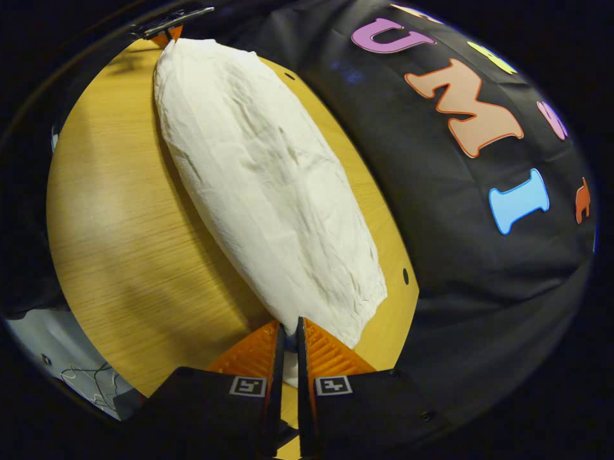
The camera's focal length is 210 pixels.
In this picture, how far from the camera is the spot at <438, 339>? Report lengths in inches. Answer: 21.6in
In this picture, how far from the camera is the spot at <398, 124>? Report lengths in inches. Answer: 22.7in
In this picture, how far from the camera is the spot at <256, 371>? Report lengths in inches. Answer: 2.7in
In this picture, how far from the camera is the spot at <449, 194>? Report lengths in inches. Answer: 22.1in
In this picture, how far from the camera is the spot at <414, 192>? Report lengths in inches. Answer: 25.0in
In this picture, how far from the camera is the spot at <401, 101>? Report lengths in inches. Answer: 20.2in
